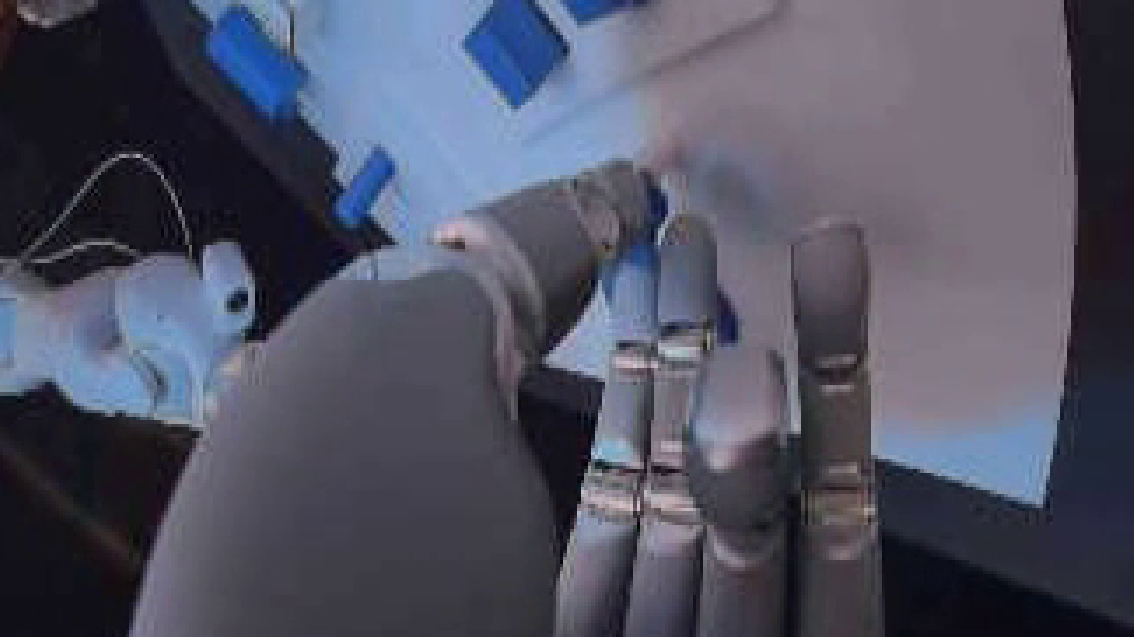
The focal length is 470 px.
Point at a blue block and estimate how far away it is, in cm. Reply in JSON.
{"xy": [512, 43], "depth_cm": 10.4}
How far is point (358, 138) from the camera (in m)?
0.266
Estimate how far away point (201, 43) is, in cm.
34.4
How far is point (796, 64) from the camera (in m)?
0.081
